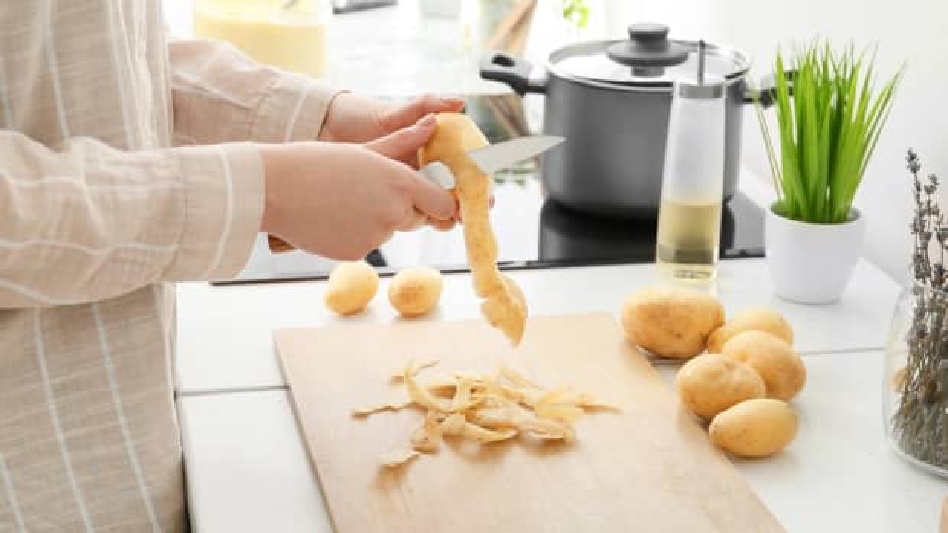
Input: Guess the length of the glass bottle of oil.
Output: about 22 centimetres
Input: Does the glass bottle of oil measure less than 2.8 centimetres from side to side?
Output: no
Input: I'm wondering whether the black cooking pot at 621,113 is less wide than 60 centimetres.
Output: yes
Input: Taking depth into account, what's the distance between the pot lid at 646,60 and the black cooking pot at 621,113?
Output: about 8 centimetres
